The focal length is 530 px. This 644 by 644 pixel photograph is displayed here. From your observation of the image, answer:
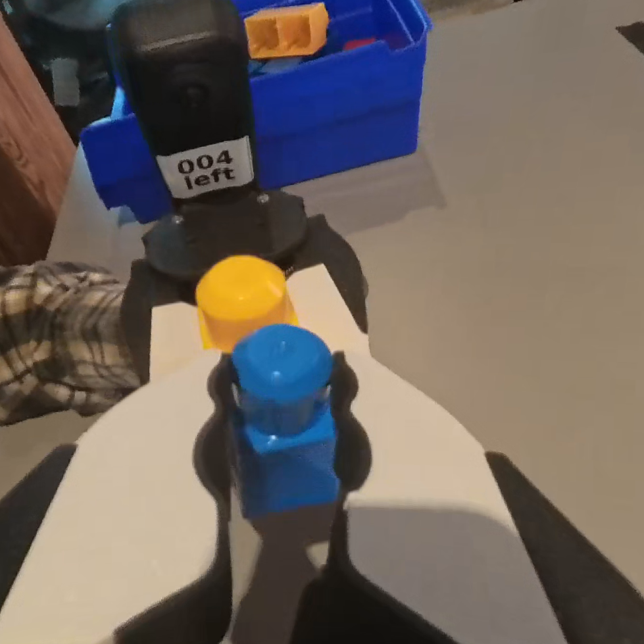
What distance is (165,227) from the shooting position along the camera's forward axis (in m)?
0.243

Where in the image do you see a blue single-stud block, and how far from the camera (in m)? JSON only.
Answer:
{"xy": [283, 440], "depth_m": 0.142}

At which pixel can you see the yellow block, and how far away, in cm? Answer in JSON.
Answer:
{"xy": [243, 300], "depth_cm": 14.9}

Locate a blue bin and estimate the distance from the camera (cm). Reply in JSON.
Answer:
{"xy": [335, 118], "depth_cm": 46.5}

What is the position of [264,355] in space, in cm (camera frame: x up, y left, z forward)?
(-1.0, 1.6, 13.5)

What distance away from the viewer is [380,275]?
41.2 centimetres

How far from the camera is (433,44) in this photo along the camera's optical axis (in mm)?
643

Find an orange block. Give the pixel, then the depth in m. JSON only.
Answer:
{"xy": [287, 29], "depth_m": 0.523}

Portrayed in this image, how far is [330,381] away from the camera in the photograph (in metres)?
0.136

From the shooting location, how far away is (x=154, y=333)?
0.204 m

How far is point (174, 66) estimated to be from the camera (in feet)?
0.627

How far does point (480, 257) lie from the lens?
40.7cm

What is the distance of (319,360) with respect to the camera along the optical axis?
135 millimetres
